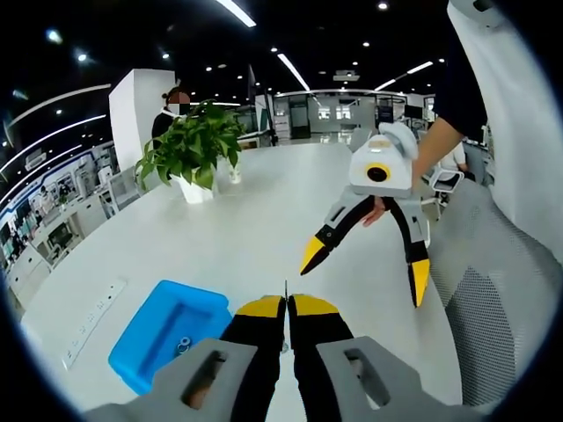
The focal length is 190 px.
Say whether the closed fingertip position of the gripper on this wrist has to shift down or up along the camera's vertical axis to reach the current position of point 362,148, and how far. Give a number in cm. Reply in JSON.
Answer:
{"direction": "up", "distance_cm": 12.7}

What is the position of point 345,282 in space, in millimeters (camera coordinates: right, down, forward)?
(90, 106, 256)

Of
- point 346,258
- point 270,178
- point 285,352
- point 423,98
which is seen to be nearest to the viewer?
point 285,352

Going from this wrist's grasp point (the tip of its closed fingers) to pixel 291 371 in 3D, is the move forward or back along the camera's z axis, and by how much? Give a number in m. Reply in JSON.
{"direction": "forward", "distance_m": 0.031}

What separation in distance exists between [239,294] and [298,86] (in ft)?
20.39

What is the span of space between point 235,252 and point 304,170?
1.889 ft

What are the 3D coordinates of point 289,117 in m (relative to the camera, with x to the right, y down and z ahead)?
(0.137, -3.036, 5.427)

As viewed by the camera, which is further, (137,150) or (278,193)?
(137,150)

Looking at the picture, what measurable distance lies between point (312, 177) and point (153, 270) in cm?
61.7

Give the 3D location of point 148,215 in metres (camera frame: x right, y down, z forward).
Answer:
(-0.525, 0.015, 0.571)

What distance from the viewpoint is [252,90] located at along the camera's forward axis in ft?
4.97

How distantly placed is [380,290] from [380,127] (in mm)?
222

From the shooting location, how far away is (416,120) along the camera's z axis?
3.88 m

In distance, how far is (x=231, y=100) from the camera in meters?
4.69

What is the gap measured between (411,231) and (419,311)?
0.402ft

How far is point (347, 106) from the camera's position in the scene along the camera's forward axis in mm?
5039

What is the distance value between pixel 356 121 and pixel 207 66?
4653 mm

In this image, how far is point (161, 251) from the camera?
14.57 inches

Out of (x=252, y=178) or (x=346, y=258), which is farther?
(x=252, y=178)

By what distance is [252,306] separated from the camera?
3.54 inches

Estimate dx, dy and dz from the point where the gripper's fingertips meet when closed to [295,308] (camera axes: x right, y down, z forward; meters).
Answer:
(0.002, -0.007, -0.026)

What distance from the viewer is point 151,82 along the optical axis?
1.94 meters

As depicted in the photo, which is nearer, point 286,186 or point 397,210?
point 397,210

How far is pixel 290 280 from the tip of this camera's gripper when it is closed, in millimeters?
168

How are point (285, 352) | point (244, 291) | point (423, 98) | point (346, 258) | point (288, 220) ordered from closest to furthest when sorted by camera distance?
point (285, 352), point (244, 291), point (346, 258), point (288, 220), point (423, 98)

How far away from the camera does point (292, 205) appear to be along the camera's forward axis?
51.1 centimetres

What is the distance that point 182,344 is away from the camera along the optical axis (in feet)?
0.55
